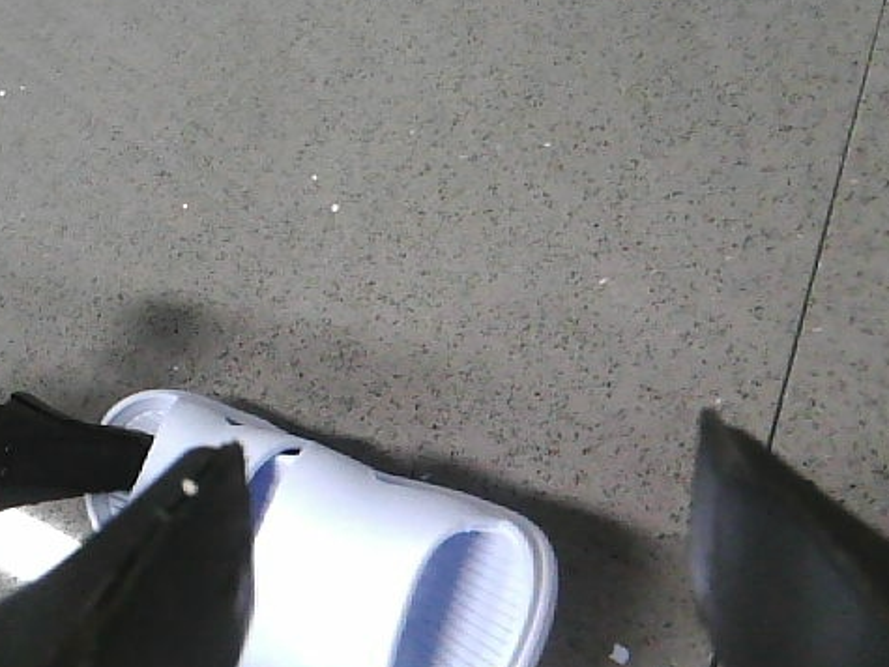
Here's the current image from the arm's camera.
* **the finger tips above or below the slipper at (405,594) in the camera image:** Above
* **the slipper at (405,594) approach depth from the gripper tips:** 16.3 centimeters
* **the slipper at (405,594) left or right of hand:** Left
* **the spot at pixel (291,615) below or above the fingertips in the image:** Below
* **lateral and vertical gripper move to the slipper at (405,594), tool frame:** Left 1.9 centimeters, down 15.4 centimeters
